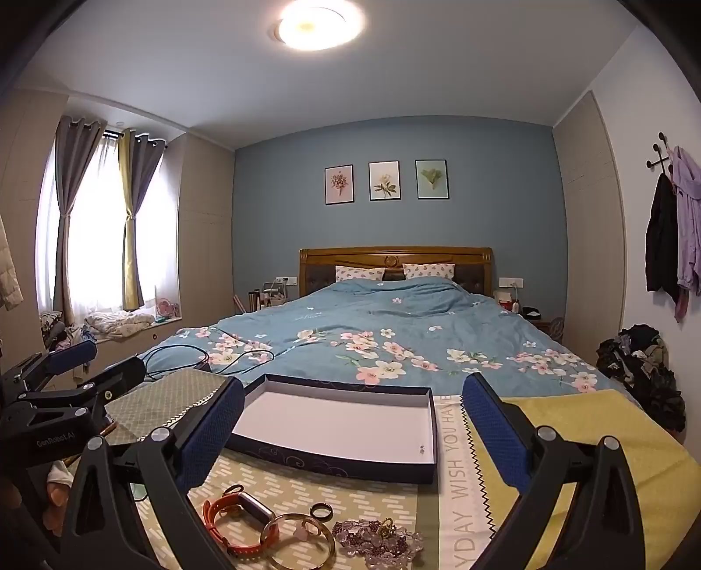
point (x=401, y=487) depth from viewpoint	0.236 m
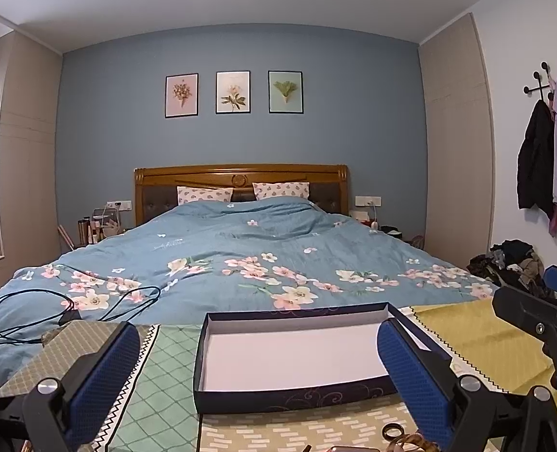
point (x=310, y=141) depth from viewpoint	2.485 m
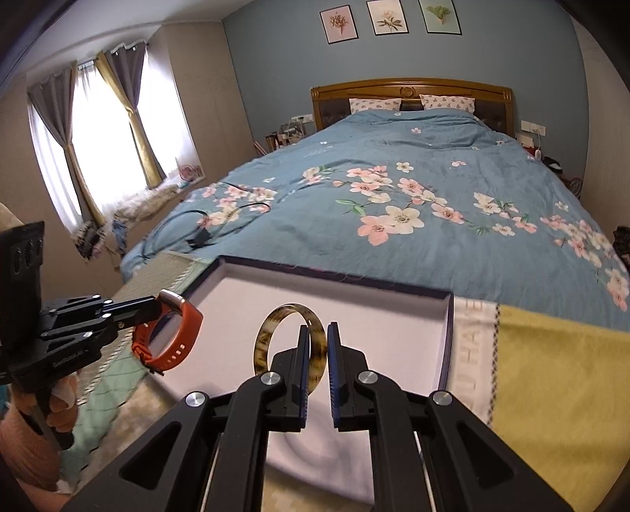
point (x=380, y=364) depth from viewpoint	0.194 m
